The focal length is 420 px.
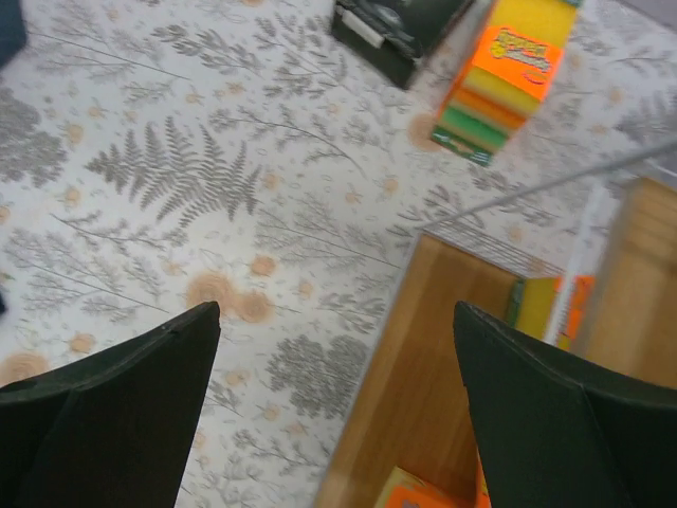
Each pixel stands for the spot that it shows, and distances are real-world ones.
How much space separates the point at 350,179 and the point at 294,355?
6.91 inches

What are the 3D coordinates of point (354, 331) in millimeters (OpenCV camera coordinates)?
(15, 69, 394)

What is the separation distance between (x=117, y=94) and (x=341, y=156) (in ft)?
0.707

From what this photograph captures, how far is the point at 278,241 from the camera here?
0.392 meters

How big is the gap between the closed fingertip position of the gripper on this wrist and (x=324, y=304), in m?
0.245

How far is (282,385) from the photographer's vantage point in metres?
0.383

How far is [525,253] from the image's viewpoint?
0.391 meters

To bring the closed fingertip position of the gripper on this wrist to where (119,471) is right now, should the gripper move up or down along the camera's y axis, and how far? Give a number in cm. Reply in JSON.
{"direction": "down", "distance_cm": 2.4}

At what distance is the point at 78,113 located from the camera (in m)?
0.377

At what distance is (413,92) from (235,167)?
0.631ft

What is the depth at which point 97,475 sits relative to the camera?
76 mm

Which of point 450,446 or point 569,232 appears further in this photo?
point 569,232

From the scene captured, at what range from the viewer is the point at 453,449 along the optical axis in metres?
0.368

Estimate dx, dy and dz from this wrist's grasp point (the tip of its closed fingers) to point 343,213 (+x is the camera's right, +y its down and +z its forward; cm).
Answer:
(0.6, -6.3, 25.2)

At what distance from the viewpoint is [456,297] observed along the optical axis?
14.48 inches

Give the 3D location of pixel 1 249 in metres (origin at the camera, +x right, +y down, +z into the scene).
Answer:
(-0.296, -0.008, 0.361)

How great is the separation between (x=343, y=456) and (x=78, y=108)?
400 millimetres

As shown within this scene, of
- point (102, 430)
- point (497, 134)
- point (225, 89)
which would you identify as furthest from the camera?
point (225, 89)

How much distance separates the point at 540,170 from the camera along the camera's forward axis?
0.425m

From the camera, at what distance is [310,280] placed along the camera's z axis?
1.289 ft

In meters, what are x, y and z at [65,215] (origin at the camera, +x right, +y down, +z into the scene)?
(-0.245, -0.039, 0.368)

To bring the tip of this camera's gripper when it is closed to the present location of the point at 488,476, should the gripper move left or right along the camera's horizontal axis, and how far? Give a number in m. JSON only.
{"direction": "right", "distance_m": 0.043}

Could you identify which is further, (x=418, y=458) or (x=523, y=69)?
(x=418, y=458)

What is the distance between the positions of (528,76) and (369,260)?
201 mm

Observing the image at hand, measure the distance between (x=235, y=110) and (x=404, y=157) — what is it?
0.170 metres

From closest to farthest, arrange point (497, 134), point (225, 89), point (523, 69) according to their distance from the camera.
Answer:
point (523, 69)
point (497, 134)
point (225, 89)

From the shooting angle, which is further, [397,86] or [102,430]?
[397,86]
